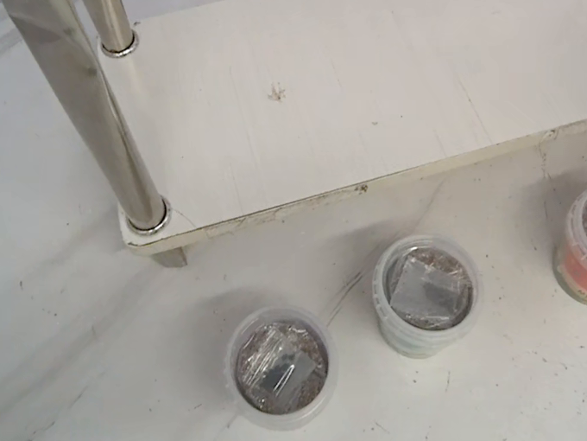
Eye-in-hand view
how far away is the point at (131, 212) from the camera in this shot
Give it in cm. Round it. Leave out the unit.
37
Tell me the distance between the camera and the point at (327, 306). Give it in cm. Round it. Leave out the unit.
44
Along the viewing direction, how far away is the point at (453, 274), in cm? Round it. Leave out the unit.
38
In terms of distance from the camera, does the point at (405, 330) exceed the point at (568, 35)?
no
Estimate the distance from the camera to the point at (338, 402). Give it in cm. Round it. Leave out the unit.
41
Are the camera and the point at (217, 301) less than 96 centimetres apart?
yes
How far apart are the point at (338, 402) and the point at (405, 330) in real space, point to point, in cm? Round it. Leave out the unit.
8
